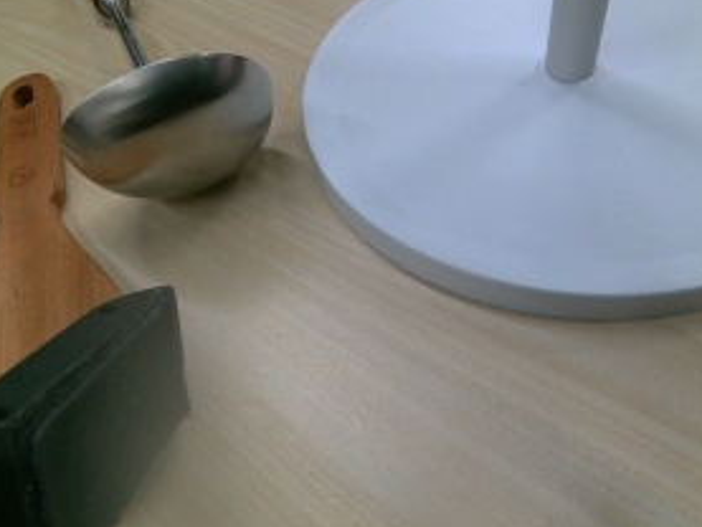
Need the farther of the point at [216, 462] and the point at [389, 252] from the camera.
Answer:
The point at [389, 252] is more distant.
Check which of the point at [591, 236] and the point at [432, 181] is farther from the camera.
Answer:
The point at [432, 181], I'd say.
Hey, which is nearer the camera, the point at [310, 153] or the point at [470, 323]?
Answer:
The point at [470, 323] is closer.
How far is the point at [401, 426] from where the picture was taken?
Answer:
0.146m.
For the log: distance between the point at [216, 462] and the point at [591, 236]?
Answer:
About 0.123m.
